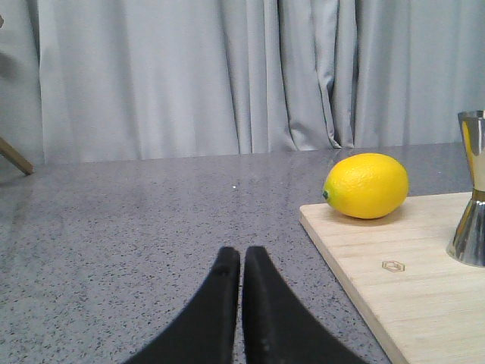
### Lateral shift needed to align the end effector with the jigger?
right: 17.8 cm

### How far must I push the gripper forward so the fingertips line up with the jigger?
15.4 cm

